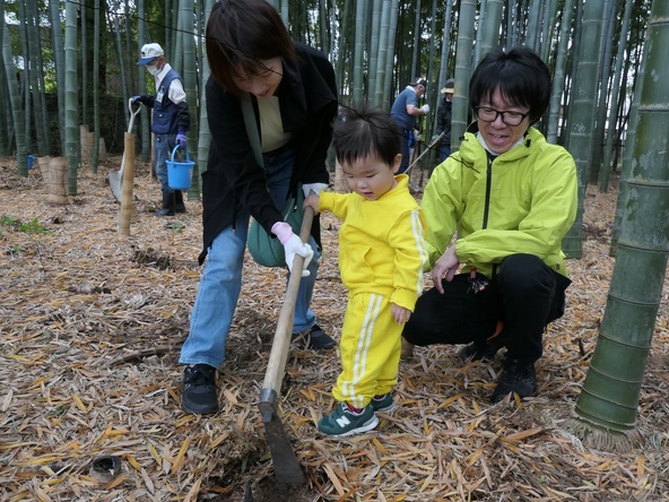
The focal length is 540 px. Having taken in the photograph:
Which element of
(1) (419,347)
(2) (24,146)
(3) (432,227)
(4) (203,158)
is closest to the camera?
(3) (432,227)

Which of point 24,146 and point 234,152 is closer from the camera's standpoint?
point 234,152

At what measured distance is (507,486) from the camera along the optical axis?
1.54m

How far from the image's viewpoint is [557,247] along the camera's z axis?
198 cm

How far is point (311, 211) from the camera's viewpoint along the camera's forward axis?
2022mm

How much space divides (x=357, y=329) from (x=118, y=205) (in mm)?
4921

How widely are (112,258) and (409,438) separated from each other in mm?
2594

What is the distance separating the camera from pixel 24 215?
4974 millimetres

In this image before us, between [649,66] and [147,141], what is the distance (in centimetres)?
1006

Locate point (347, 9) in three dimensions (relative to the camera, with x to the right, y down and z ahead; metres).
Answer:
(0.21, -3.90, 8.68)

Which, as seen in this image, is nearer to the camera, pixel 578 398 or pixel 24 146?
pixel 578 398

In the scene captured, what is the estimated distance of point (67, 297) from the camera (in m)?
2.76

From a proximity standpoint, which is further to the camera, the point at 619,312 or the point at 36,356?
the point at 36,356

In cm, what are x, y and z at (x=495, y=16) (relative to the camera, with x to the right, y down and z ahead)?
(84, -122, 281)

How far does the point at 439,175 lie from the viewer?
2.02 m

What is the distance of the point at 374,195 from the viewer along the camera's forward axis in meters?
1.74

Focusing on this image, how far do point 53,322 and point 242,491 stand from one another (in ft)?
4.69

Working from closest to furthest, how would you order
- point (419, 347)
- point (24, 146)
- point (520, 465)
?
point (520, 465) → point (419, 347) → point (24, 146)

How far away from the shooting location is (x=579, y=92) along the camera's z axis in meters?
3.62

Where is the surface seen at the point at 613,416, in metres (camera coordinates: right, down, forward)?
(0.87, 0.52, 1.69)

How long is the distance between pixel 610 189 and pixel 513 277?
397 inches

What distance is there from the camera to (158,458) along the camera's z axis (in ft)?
5.42

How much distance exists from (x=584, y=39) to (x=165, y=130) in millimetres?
3930
